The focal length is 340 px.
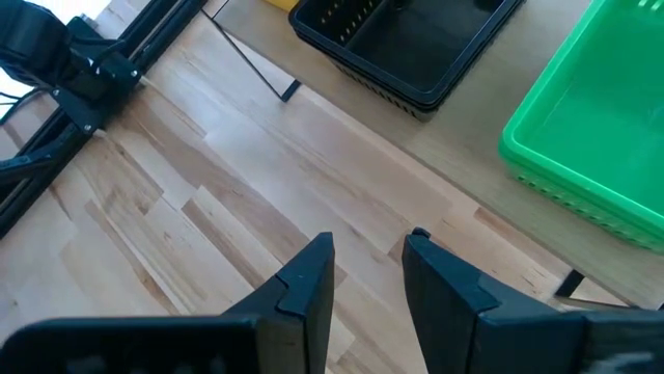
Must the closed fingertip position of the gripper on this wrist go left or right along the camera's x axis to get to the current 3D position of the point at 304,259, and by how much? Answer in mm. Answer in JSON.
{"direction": "left", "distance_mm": 19}

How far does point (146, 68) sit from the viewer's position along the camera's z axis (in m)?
0.535

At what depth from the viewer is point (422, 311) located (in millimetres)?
86

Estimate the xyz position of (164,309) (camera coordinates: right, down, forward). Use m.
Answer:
(-0.219, 0.152, 0.422)

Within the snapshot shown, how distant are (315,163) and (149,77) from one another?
32.9 centimetres

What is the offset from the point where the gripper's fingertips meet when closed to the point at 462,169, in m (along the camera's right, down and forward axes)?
(0.075, -0.031, 0.121)

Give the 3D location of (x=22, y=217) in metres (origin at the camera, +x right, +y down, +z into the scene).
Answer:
(-0.496, 0.045, 0.524)

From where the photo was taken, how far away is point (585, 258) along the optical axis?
19.8 cm

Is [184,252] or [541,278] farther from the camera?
[184,252]

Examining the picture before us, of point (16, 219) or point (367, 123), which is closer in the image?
point (367, 123)

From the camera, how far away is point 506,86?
23.6 cm

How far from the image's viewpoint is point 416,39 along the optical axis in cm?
26.3

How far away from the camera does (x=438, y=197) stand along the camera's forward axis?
0.375 metres

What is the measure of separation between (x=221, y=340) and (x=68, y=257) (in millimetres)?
591

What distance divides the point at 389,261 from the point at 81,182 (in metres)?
0.482

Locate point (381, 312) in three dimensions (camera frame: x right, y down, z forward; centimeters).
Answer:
(4.7, 13.1, 35.8)

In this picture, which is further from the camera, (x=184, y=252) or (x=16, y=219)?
(x=16, y=219)

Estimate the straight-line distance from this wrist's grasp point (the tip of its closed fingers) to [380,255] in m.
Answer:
0.273

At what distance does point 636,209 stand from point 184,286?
1.453ft

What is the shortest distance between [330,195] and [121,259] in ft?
1.001

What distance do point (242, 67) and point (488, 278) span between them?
494 millimetres

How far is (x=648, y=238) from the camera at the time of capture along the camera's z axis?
0.153m

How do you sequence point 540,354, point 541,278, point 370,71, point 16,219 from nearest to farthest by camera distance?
point 540,354
point 370,71
point 541,278
point 16,219

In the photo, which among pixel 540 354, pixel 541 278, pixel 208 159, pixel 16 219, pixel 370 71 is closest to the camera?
pixel 540 354

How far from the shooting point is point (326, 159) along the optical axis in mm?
421

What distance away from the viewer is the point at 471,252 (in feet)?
1.153

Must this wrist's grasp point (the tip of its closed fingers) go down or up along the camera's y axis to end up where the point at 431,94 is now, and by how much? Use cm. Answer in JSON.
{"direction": "up", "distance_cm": 6.9}
